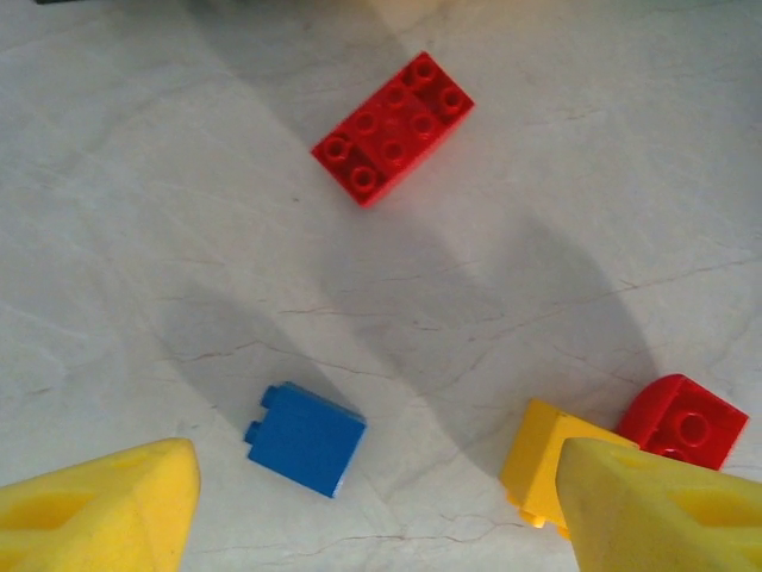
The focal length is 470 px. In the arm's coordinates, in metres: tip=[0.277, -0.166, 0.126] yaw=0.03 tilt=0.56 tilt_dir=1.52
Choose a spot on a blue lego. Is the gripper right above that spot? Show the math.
Blue lego: pixel (307, 437)
Where the gripper would land: (362, 396)
Error right in the picture ≈ -0.022 m
Error up in the picture ≈ -0.014 m
Picture right, in the arm's axes = (cos(yaw), sin(yaw)) = (cos(0.03), sin(0.03)) = (1.000, 0.030)
Picture up, in the arm's axes = (-sin(yaw), cos(yaw)) = (-0.030, 1.000)
Move = error right × picture right + error up × picture up = -0.022 × (1.000, 0.030) + (-0.014) × (-0.030, 1.000) = (-0.022, -0.015) m
Target = tip + move = (0.277, -0.166) + (-0.022, -0.015) = (0.255, -0.181) m
Length of the move = √((-0.022)² + (-0.015)²) = 0.027 m
Lined up (within 0.02 m)? 0.027 ≥ 0.02, so no
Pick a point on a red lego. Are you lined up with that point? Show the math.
Red lego: pixel (389, 134)
Where the gripper would land: (362, 396)
Error right in the picture ≈ 0.010 m
Error up in the picture ≈ 0.106 m
Picture right, in the arm's axes = (cos(yaw), sin(yaw)) = (cos(0.03), sin(0.03)) = (1.000, 0.030)
Picture up, in the arm's axes = (-sin(yaw), cos(yaw)) = (-0.030, 1.000)
Move = error right × picture right + error up × picture up = 0.010 × (1.000, 0.030) + 0.106 × (-0.030, 1.000) = (0.007, 0.106) m
Target = tip + move = (0.277, -0.166) + (0.007, 0.106) = (0.284, -0.060) m
Length of the move = √(0.007² + 0.106²) = 0.106 m
Lined up (within 0.02 m)? 0.106 ≥ 0.02, so no
